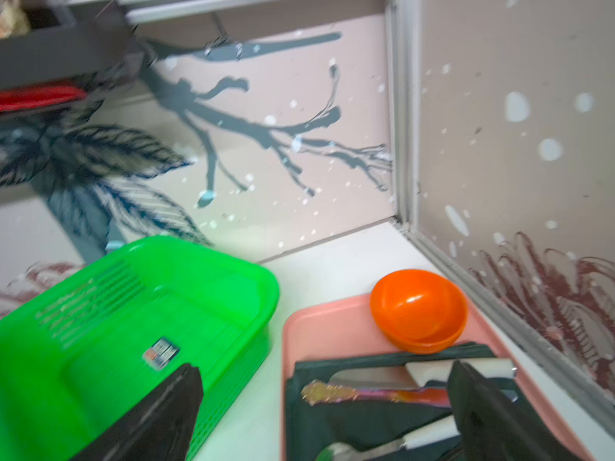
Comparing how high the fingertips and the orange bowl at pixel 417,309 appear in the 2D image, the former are lower.
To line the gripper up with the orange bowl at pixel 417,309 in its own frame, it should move 123 millimeters to the right and 154 millimeters down.
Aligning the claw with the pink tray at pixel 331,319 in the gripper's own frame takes 12 millimeters to the right and 201 millimeters down.
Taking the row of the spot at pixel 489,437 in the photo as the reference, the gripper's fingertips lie above it.
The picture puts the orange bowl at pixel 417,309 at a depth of 341 millimeters.
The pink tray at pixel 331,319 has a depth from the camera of 390 millimeters.
